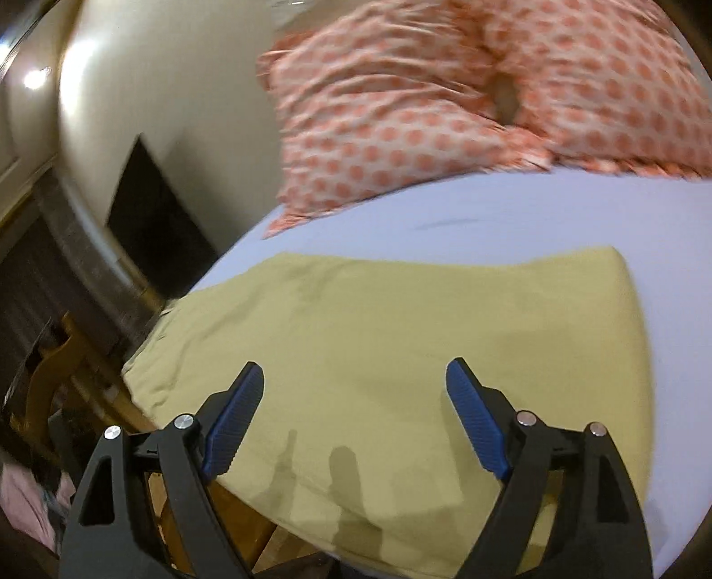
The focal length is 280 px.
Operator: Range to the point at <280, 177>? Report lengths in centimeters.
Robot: Measured from the camera, the point at <280, 177> is 73.7 centimeters away.
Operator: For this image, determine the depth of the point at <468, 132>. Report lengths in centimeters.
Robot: Looking through the camera, the point at <468, 132> is about 33.6 centimeters away.
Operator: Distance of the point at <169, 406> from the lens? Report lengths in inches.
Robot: The z-distance from the camera to the point at <169, 406> is 9.3 inches.
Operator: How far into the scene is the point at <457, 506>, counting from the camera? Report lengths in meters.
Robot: The point at <457, 506> sits 0.093 meters from the camera.
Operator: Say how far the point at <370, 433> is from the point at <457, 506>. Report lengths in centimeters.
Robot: Going straight from the point at <370, 433> to the point at <457, 506> covers 6.7 centimeters.
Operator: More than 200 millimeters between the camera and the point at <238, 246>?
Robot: yes
